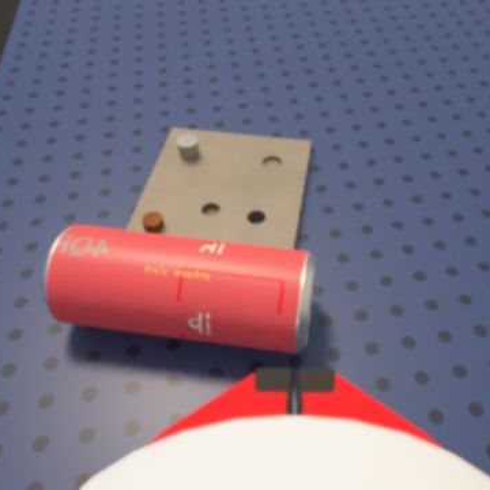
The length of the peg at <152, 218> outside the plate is 0.3 inches.
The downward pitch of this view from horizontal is 50°.
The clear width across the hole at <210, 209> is 0.5 inches.
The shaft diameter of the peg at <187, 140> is 0.6 inches.
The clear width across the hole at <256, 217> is 0.5 inches.
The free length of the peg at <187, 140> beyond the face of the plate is 0.5 inches.
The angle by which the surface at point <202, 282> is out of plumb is 64°.
